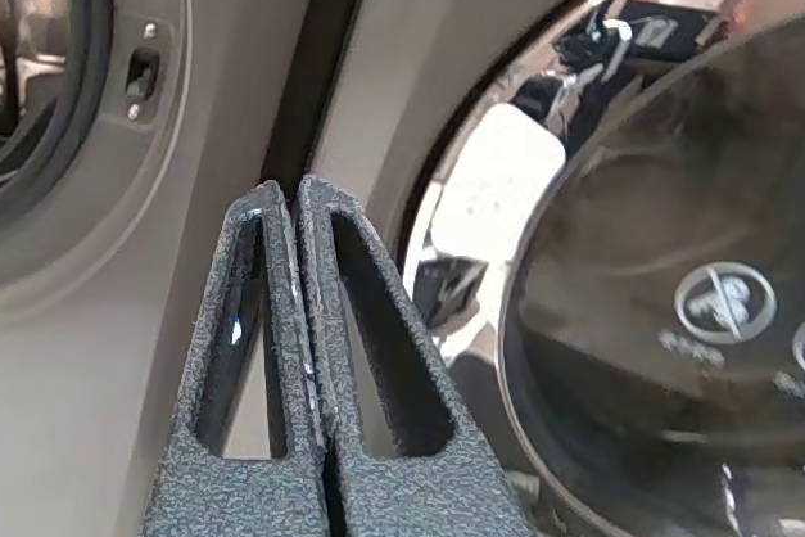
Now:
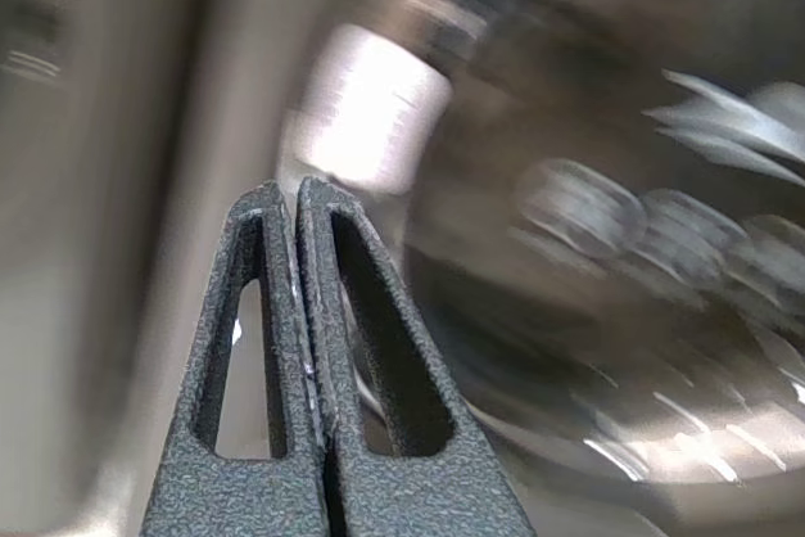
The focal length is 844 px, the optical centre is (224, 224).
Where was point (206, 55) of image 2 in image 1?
[303, 108]
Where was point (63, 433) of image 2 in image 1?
[127, 481]
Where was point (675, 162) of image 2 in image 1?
out of view
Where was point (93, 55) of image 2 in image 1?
[184, 103]
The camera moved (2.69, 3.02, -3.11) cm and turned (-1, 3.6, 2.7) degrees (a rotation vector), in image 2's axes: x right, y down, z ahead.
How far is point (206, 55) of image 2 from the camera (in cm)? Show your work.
Match in image 1: (303, 108)
Lens distortion: small
With the camera's turn undone = (303, 108) rotated by (1, -3.6, -2.7) degrees = (244, 91)
Parallax in x = 244 − 206 = 38 px
Pixels from centre = 244 − 224 = 20 px
Depth = (focal length × move right − pixels from centre × move ahead) ÷ parallax = (844 × 2.69 − 20 × (-3.11)) ÷ 38 = (2270.36 − (-62.2)) ÷ 38 = 2332.56 ÷ 38 = 61.4 cm
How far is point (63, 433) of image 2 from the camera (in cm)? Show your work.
Match in image 1: (127, 481)
Lens distortion: small
With the camera's turn undone = (127, 481) rotated by (1, -3.6, -2.7) degrees = (85, 473)
Parallax in y = 473 − 433 = 40 px
Pixels from centre = 473 − 224 = 249 px
Depth = (focal length × move down − pixels from centre × move ahead) ÷ parallax = (844 × 3.02 − 249 × (-3.11)) ÷ 40 = (2548.88 − (-774.39)) ÷ 40 = 3323.27 ÷ 40 = 83.1 cm
